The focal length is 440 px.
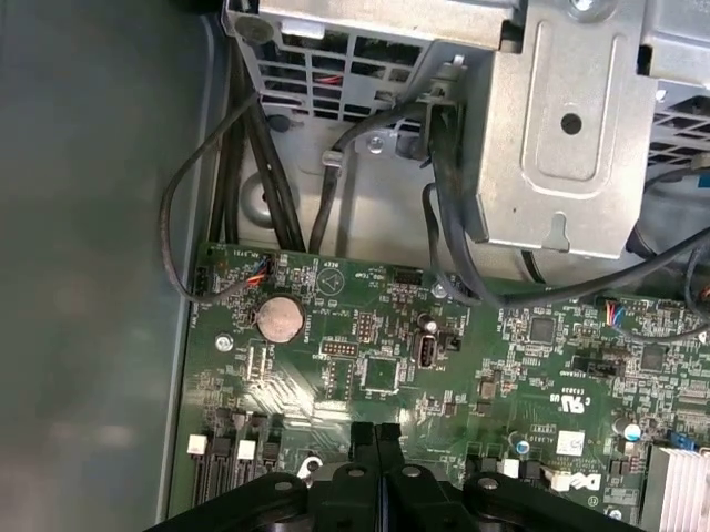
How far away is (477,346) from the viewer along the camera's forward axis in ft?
0.677

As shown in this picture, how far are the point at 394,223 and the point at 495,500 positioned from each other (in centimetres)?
13.7

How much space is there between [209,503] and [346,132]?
161 millimetres

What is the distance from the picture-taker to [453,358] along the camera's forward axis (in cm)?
20.6

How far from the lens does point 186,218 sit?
182 millimetres

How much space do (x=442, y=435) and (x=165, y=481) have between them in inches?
4.97

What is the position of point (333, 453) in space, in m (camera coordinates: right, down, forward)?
(-0.009, 0.084, 0.203)

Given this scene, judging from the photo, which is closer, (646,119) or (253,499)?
(253,499)

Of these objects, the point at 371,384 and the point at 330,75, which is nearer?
the point at 330,75

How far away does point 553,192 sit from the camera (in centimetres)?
12.1

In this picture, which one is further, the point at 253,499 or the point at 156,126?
the point at 156,126

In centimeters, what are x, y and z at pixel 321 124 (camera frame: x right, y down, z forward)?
(-1.5, -7.0, 21.1)

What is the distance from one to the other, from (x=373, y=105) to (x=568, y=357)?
0.484ft

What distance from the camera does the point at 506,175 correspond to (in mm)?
120

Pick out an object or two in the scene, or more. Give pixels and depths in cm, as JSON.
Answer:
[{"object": "green board", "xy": [333, 388], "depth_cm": 20.2}]

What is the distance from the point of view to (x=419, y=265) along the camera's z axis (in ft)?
0.709

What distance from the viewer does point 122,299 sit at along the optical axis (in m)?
0.130

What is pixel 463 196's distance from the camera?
130mm
